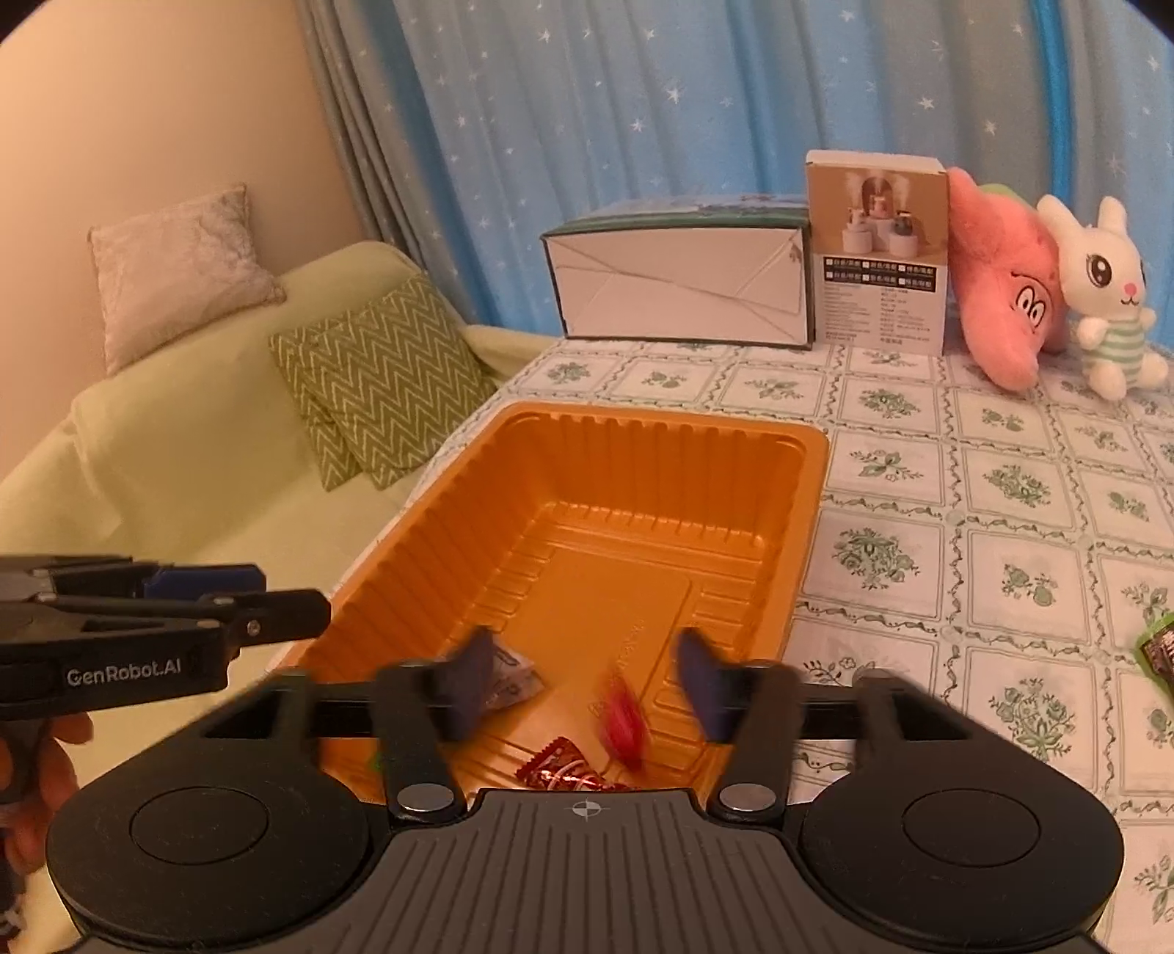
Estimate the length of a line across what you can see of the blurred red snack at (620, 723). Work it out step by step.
Actual size ≈ 2.1 cm
Edge pixels: (599, 723), (646, 723)
Apparent size = 646 - 599 = 47 px
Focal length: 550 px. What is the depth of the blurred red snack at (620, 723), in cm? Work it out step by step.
Depth = focal length × actual size / apparent size = 550 × 2.1 / 47 = 24.6 cm
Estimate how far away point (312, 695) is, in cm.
7.9
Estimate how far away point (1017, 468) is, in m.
0.301
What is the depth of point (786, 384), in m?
0.442
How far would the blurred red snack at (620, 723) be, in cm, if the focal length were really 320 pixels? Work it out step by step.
Depth = focal length × actual size / apparent size = 320 × 2.1 / 47 = 14.3 cm
